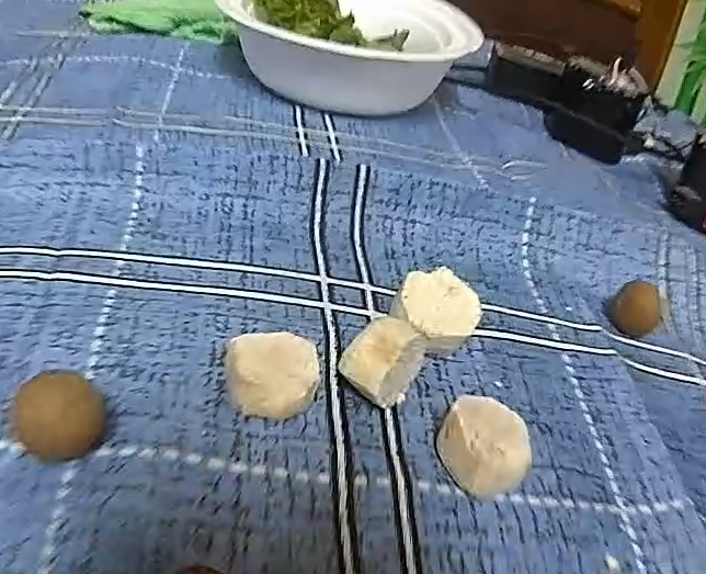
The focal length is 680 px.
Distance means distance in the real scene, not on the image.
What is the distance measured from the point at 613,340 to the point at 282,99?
0.218 metres

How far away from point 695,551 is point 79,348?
19.2 centimetres

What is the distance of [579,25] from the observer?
70.4 cm

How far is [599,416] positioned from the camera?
0.702 feet

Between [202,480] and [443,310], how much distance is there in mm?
97

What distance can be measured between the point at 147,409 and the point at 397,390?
7.0cm

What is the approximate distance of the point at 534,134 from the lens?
1.367 feet

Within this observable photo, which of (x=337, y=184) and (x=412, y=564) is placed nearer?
(x=412, y=564)

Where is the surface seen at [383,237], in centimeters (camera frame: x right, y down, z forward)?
(1.2, -1.9, 26.6)

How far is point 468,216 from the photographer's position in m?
0.274

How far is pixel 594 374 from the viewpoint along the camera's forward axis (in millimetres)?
230

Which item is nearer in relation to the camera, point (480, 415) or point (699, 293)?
point (480, 415)

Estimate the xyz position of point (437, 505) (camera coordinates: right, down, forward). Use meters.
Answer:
(0.023, 0.055, 0.167)

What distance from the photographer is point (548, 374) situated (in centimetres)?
22.5

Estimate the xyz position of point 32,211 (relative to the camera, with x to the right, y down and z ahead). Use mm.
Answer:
(-118, -33, 234)

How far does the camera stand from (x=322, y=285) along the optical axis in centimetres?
23.2

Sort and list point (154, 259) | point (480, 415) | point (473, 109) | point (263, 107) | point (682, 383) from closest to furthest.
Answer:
point (480, 415)
point (154, 259)
point (682, 383)
point (263, 107)
point (473, 109)

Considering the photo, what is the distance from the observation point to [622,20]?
0.692 m

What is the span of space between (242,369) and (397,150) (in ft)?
0.663

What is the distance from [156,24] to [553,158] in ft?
0.886

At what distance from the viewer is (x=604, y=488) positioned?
18.8 centimetres

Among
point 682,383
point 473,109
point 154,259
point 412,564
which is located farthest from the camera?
point 473,109

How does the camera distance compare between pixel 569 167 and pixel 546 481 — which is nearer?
pixel 546 481
